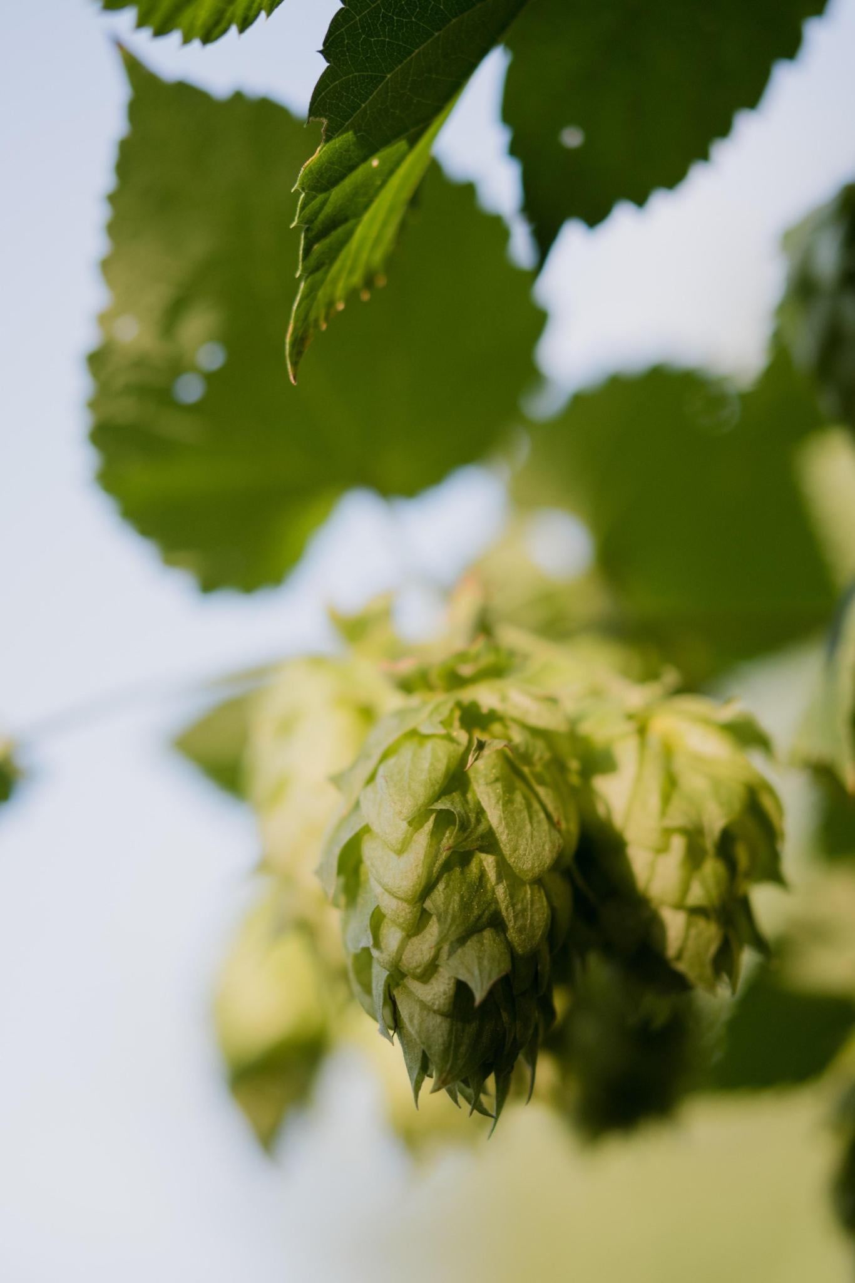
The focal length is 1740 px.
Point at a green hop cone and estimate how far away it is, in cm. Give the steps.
Pixel: (460, 870)
Edges: (452, 1097), (476, 647)
Size in the image = sqrt((476 - 452)^2 + (1097 - 647)^2) = 451 px
Actual size: about 4.2 cm
Distance = focal length * actual size / size in the image = 1740 * 4.2 / 451 = 16.2 cm
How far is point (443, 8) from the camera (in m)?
0.160
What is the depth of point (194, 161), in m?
0.231
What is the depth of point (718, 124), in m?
0.205
